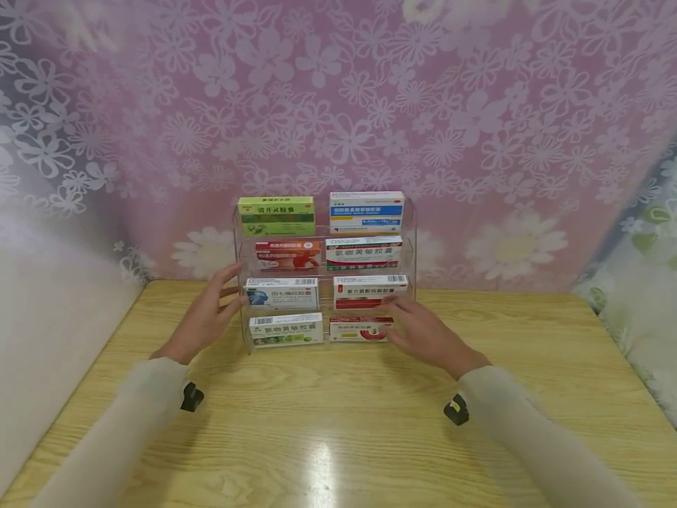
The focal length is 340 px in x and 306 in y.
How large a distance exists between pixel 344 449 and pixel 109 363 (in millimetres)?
453

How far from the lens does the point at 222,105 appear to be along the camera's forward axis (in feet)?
1.54

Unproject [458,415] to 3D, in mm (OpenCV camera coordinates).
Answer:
(168, 252, 478)

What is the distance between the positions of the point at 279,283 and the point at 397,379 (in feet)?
0.91

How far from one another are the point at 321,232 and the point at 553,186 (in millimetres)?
404

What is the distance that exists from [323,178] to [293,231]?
0.371ft

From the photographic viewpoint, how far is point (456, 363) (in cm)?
46.8

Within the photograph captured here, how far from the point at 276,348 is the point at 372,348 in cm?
18.4

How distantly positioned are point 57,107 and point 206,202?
0.24 metres

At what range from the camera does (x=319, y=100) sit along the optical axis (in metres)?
0.49

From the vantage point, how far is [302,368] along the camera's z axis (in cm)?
62.5

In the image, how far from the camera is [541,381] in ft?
1.99

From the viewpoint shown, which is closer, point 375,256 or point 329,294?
point 375,256

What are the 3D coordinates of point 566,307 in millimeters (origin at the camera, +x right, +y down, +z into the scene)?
(487, 127, 730)

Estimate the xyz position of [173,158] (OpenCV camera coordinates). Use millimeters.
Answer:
(-260, -168, 530)

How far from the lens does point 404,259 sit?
2.130 ft

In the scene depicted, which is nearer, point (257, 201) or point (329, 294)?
point (257, 201)

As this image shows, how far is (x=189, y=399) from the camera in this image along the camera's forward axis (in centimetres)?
46.7

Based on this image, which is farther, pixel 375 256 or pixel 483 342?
pixel 483 342

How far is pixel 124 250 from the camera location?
27.18 inches

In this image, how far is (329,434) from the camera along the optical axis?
20.94 inches
